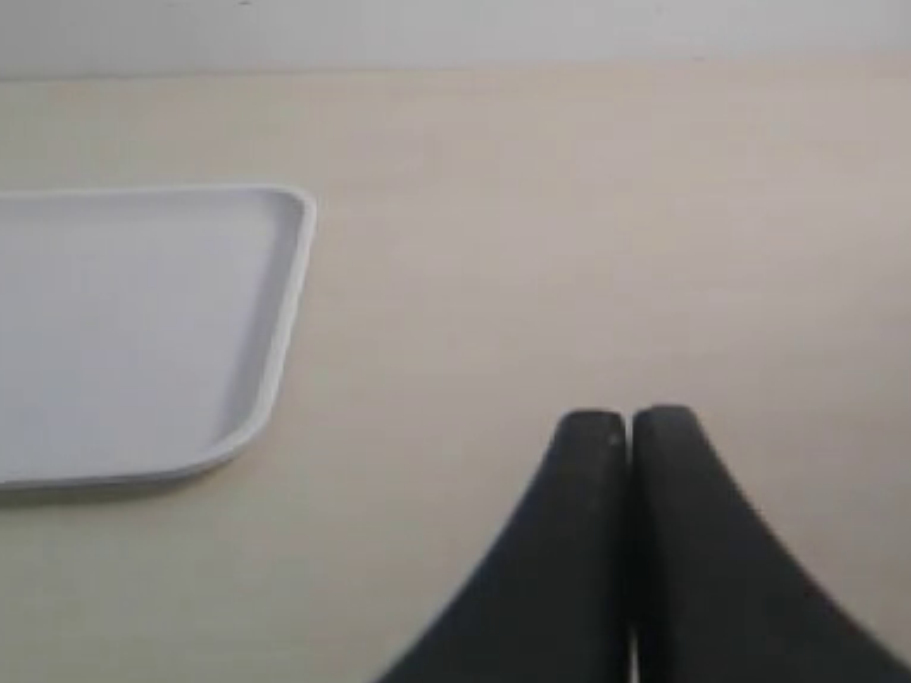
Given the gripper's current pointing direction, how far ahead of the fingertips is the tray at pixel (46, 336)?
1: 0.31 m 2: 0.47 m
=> 1
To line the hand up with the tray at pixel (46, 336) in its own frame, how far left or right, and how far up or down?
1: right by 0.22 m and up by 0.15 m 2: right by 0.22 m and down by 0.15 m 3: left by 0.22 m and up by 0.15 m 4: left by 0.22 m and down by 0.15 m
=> 4
